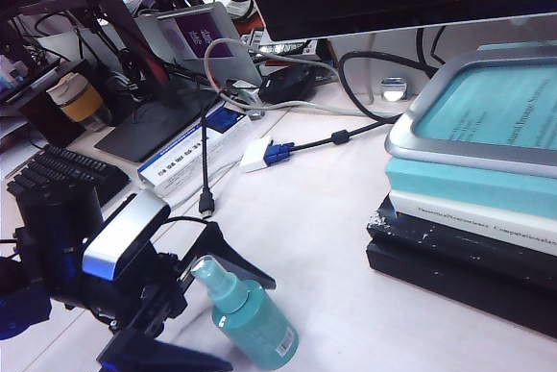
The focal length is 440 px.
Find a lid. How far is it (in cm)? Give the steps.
Position in the image: (71, 84)
Edges: (54, 100), (82, 76)
Span in pixels = √((82 − 54)² + (100 − 76)²) = 37 px
Physical span ≈ 8.2 cm
Distance = focal length × physical span ÷ span in pixels = 440 × 8.2 ÷ 37 = 97.5 cm
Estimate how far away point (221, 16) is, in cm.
71.1
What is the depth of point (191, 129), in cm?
75.3
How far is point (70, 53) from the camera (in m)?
1.029
